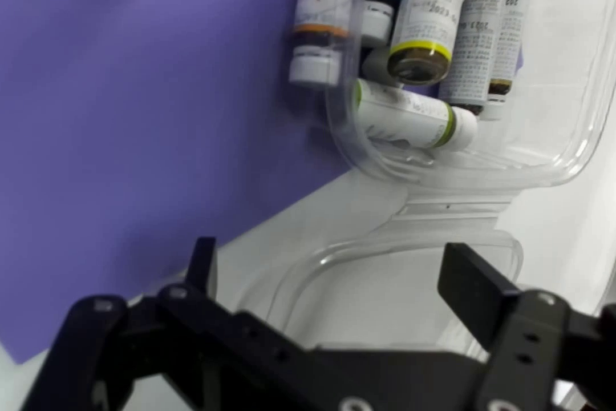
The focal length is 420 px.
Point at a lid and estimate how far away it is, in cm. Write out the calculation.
Location: (312, 69)
Edges: (290, 71), (339, 72)
Span in the image = √((339 - 290)² + (72 - 71)²) = 49 px
Physical span ≈ 2.0 cm
Distance = focal length · physical span / span in the image = 420 · 2.0 / 49 = 17.1 cm
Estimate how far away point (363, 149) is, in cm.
21.3
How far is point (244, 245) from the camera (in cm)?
19.3
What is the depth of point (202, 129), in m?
0.17
